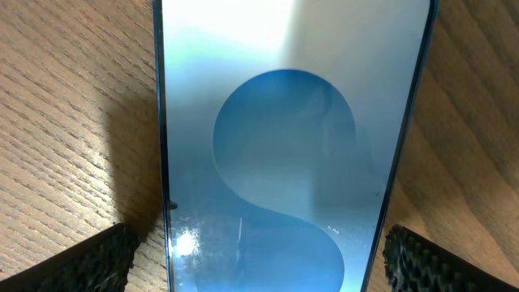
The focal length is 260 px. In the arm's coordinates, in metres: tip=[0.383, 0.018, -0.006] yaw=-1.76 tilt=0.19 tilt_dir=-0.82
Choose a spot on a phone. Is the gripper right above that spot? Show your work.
Phone: pixel (289, 73)
Where the gripper would land: (258, 236)
Error right in the image: about 0.009 m
Error up in the image: about 0.059 m
Image right, in the arm's axes = (cos(yaw), sin(yaw)) = (cos(-1.76), sin(-1.76)) = (-0.188, -0.982)
Image up, in the arm's axes = (-sin(yaw), cos(yaw)) = (0.982, -0.188)
Move = error right * image right + error up * image up = 0.009 * (-0.188, -0.982) + 0.059 * (0.982, -0.188) = (0.056, -0.020) m
New position = tip + move = (0.383, 0.018) + (0.056, -0.020) = (0.439, -0.002) m
Length of the move = sqrt(0.056^2 + (-0.020)^2) = 0.059 m
Lined up (within 0.02 m)? 0.059 >= 0.02, so no
